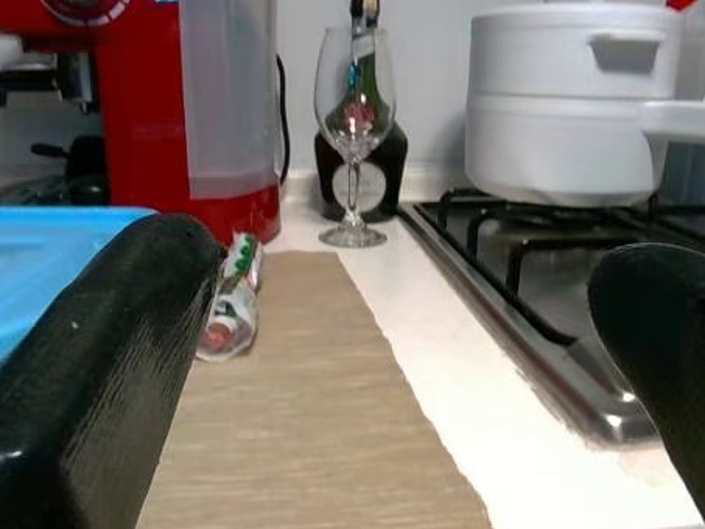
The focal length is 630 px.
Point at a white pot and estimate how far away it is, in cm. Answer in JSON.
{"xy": [573, 117], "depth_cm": 51.2}
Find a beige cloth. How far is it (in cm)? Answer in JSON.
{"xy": [307, 472], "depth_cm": 24.2}
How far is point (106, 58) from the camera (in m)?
0.484
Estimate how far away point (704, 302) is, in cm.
7.5
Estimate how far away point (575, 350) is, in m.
0.323
